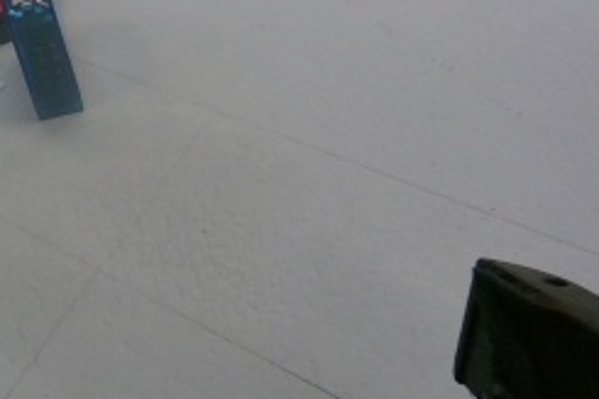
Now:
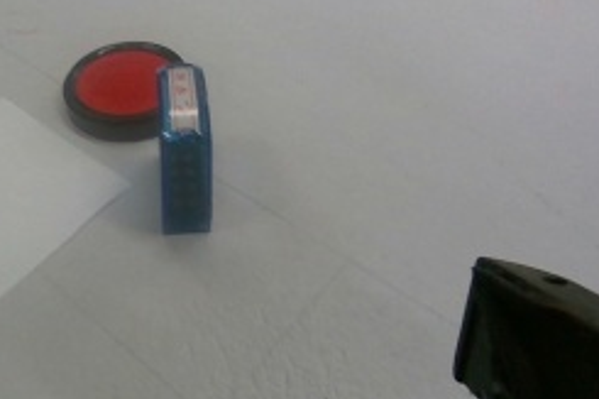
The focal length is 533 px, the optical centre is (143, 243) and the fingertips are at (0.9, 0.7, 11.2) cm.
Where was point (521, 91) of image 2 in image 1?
out of view
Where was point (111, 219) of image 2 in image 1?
out of view
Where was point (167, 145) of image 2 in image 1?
[14, 23]
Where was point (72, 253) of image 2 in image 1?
out of view
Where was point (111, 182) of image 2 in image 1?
out of view
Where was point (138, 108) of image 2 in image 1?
out of view
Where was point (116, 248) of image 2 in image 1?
out of view
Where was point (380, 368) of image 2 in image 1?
[249, 195]
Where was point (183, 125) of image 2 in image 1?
out of view
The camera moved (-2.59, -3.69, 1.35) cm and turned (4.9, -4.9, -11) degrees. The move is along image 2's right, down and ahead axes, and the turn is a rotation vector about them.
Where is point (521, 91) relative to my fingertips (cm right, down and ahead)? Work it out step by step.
Match in image 1: out of view, so can't triangulate
Depth by eye ≈ 27.8 cm
Right of the camera ≈ 20.0 cm
Down from the camera ≈ -8.0 cm
From the fingertips = (right, down, depth) - fingertips = (20.0, -8.0, 27.8) - (0.9, 0.7, 11.2) = (19.1, -8.7, 16.6) cm
Between the fingers? no
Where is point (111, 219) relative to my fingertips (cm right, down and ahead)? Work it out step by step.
Match in image 1: out of view, so can't triangulate
Depth by eye ≈ 24.4 cm
Right of the camera = (x - centre x) × depth / focal length = (111 - 143) × 24.4 / 533 = -1.5 cm
Down from the camera = (y - centre y) × depth / focal length = (219 - 243) × 24.4 / 533 = -1.1 cm
From the fingertips = (right, down, depth) - fingertips = (-1.5, -1.1, 24.4) - (0.9, 0.7, 11.2) = (-2.4, -1.8, 13.2) cm
Between the fingers? no
